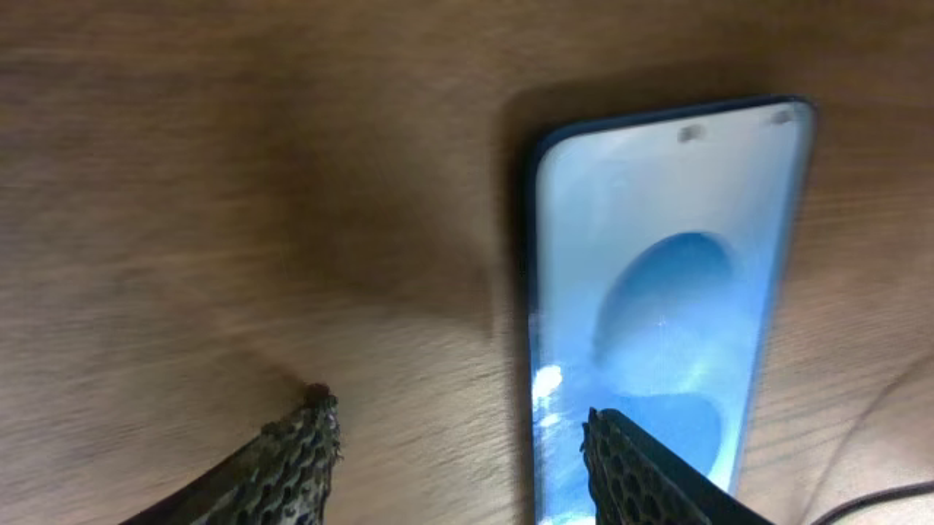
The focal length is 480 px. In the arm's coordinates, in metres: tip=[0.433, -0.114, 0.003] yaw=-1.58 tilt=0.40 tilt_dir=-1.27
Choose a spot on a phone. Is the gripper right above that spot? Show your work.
Phone: pixel (663, 190)
Where the gripper would land: (433, 379)
Offset right in the picture ≈ 0.051 m
Offset up in the picture ≈ 0.043 m
Picture right, in the arm's axes = (cos(yaw), sin(yaw)) = (cos(-1.58), sin(-1.58)) = (-0.009, -1.000)
Picture up, in the arm's axes = (-sin(yaw), cos(yaw)) = (1.000, -0.009)
Move = offset right × picture right + offset up × picture up = 0.051 × (-0.009, -1.000) + 0.043 × (1.000, -0.009) = (0.043, -0.051) m
Target = tip + move = (0.433, -0.114) + (0.043, -0.051) = (0.476, -0.165) m
Distance to move = √(0.043² + (-0.051)²) = 0.067 m
Lined up (within 0.02 m)? 0.067 ≥ 0.02, so no
